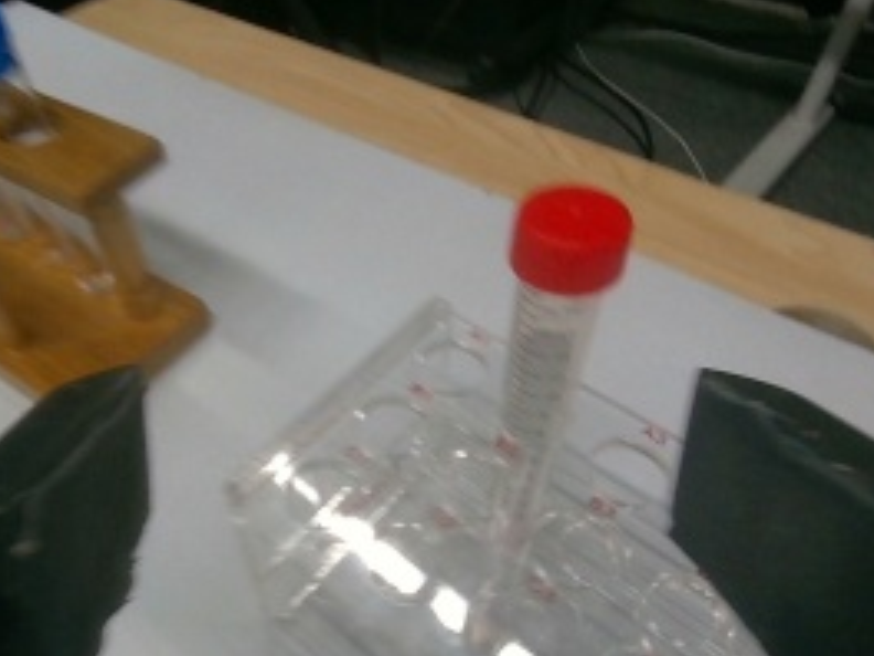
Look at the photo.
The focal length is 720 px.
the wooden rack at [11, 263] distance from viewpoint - 30.3 cm
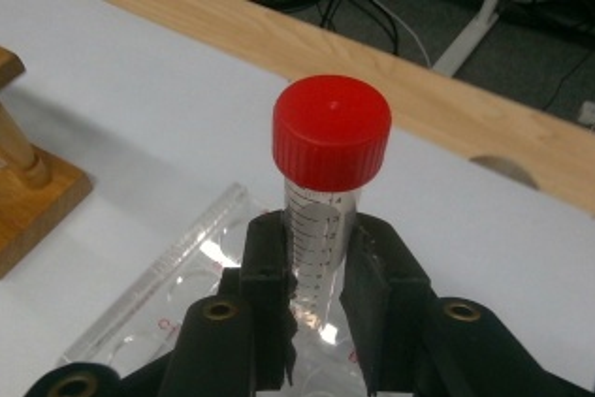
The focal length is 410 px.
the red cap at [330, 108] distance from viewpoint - 5.8 cm
